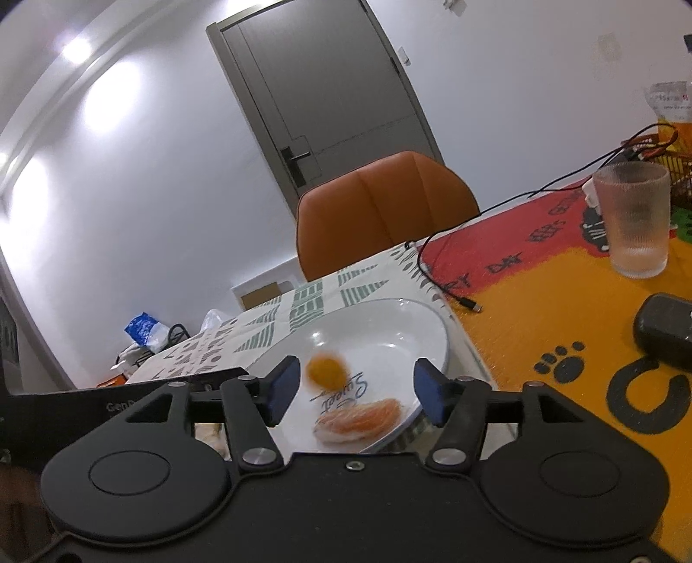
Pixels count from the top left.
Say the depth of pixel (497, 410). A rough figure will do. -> 3 inches.
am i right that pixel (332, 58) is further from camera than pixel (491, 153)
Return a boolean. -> True
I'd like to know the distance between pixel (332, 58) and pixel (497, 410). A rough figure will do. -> approx 74 inches
